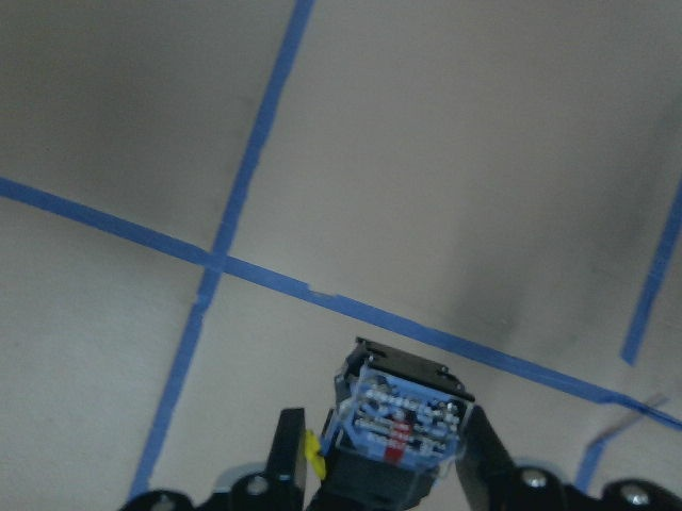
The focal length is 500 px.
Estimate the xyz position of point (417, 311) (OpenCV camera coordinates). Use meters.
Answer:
(0.043, 0.031, 0.285)

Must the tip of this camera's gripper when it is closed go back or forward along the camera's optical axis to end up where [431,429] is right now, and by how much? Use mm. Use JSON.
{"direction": "back", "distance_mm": 27}

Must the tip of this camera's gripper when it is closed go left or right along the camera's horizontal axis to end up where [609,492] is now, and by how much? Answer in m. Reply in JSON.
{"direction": "right", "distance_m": 0.044}

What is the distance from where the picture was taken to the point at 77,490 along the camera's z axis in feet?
0.932

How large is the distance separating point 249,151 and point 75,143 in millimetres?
98

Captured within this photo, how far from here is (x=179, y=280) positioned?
0.280m

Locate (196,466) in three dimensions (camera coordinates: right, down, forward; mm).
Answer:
(-84, 121, 285)

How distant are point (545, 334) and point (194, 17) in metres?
0.269

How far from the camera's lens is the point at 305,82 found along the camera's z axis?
0.912ft

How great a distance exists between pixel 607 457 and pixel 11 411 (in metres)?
0.348

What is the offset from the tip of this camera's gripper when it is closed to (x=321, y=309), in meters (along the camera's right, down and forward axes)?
(-0.024, -0.028, 0.123)

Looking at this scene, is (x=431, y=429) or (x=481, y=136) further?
(x=481, y=136)

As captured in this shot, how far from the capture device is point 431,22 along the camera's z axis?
27.8 centimetres

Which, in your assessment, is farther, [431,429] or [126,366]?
[126,366]

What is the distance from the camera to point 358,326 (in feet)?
0.934

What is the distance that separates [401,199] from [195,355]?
0.147m

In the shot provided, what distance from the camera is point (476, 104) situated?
28.1 centimetres

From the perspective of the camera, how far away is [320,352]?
285mm

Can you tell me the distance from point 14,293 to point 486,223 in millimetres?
271

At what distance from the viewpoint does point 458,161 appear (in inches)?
11.11

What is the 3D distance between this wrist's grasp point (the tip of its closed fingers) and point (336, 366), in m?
0.126

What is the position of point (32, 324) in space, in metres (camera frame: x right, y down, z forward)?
(-0.176, 0.038, 0.280)

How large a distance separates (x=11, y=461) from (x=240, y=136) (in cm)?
22.9

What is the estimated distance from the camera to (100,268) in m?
0.279
